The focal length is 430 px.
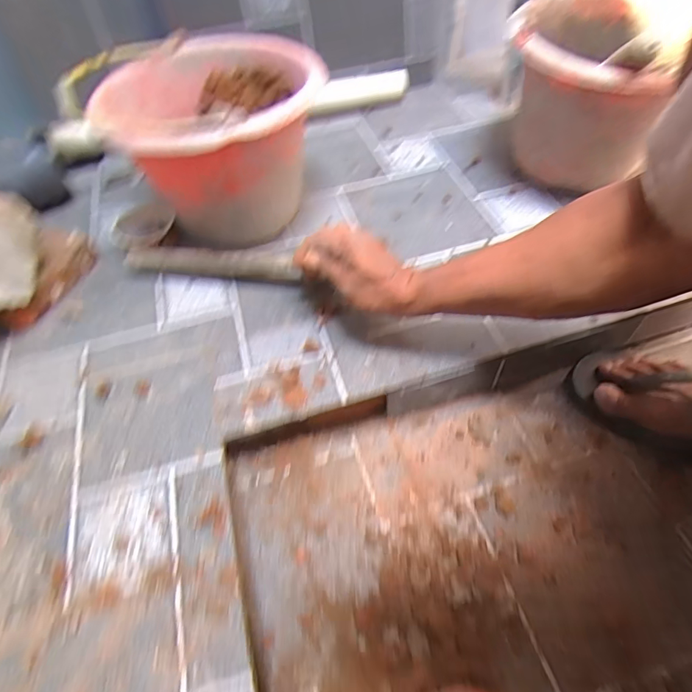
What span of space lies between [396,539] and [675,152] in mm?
425

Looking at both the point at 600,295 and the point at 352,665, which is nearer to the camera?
the point at 600,295

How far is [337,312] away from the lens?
554mm

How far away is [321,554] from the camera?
475 millimetres

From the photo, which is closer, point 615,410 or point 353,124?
point 615,410

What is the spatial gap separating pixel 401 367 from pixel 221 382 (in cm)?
21.3

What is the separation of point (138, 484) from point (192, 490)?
6.0 centimetres

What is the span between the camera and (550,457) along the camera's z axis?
526mm

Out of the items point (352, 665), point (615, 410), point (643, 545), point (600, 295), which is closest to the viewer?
point (600, 295)

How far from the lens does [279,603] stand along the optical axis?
440mm

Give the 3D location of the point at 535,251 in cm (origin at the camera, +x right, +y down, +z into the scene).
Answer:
(16.9, -8.4, 38.6)

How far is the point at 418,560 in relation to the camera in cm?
46.3

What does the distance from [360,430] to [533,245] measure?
0.30m

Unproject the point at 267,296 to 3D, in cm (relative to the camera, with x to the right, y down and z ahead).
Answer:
(-10.6, -6.7, 58.7)

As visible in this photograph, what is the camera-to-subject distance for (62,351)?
562 millimetres

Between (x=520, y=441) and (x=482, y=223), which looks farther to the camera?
(x=482, y=223)

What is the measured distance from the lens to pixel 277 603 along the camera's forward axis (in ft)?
1.44

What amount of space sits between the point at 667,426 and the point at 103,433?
2.103 feet

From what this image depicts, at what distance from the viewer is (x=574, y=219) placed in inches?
14.38

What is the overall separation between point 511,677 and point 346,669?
15.1cm

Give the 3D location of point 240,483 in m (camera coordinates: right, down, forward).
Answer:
(-0.129, 0.168, 0.529)

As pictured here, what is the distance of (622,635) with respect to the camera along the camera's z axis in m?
0.42

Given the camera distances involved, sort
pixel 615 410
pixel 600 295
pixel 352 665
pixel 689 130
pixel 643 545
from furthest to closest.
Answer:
pixel 615 410
pixel 643 545
pixel 352 665
pixel 600 295
pixel 689 130
